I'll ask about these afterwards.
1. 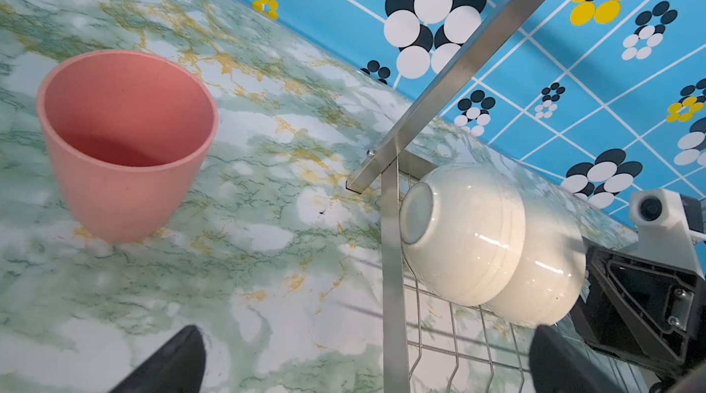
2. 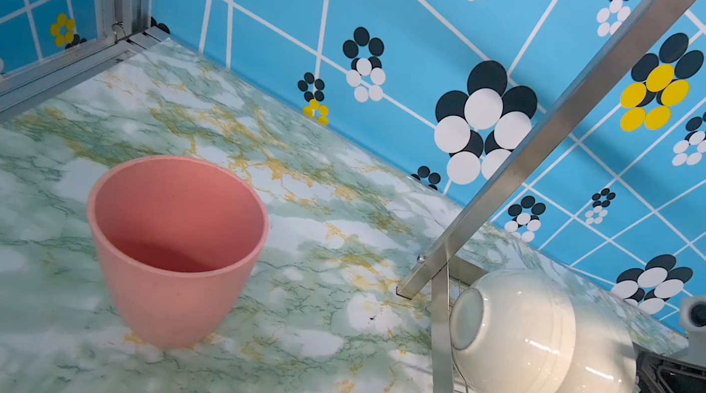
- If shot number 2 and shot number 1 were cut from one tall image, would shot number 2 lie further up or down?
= up
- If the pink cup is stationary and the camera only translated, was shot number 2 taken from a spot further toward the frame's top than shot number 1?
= yes
